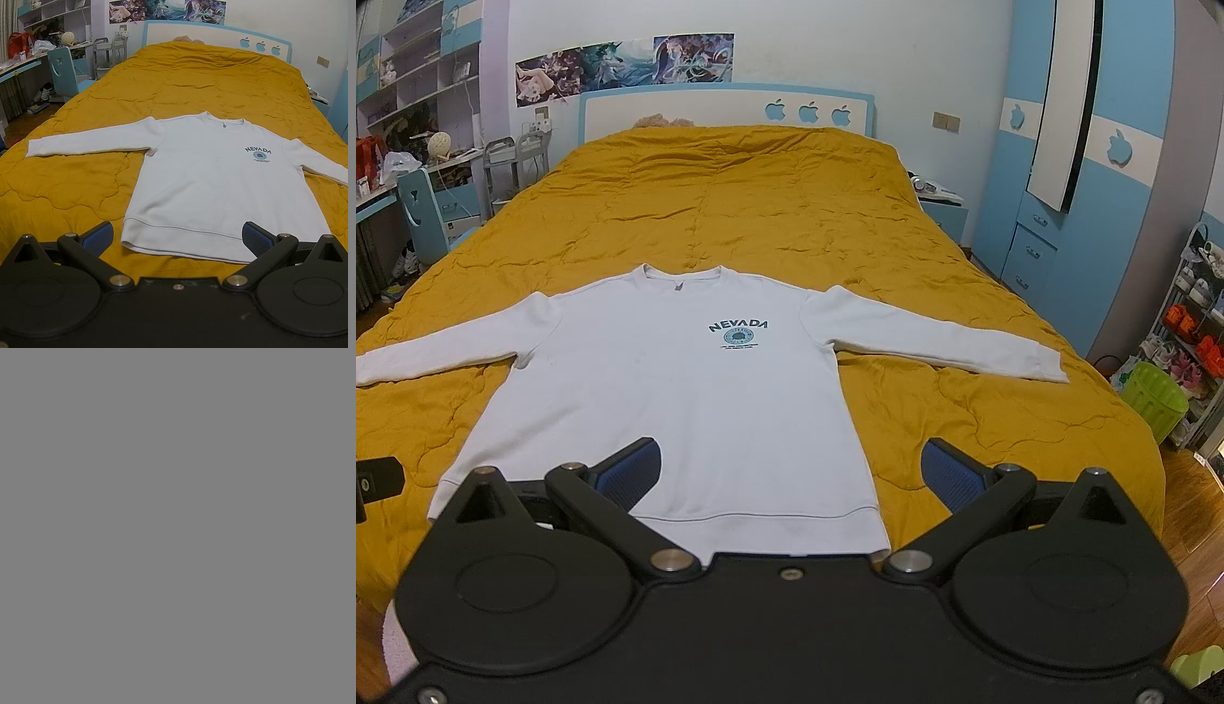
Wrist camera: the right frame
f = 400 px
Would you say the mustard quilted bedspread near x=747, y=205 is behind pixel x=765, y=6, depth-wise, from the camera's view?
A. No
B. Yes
A.
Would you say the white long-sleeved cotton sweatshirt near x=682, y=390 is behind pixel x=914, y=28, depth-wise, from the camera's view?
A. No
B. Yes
A.
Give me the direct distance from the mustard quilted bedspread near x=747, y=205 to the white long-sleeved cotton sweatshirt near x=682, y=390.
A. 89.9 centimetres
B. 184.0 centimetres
A.
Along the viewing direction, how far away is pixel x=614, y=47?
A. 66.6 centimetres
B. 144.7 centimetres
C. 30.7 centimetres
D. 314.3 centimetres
B.
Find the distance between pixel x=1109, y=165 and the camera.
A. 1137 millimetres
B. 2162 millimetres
A.
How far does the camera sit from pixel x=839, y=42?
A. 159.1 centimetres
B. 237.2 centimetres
A.
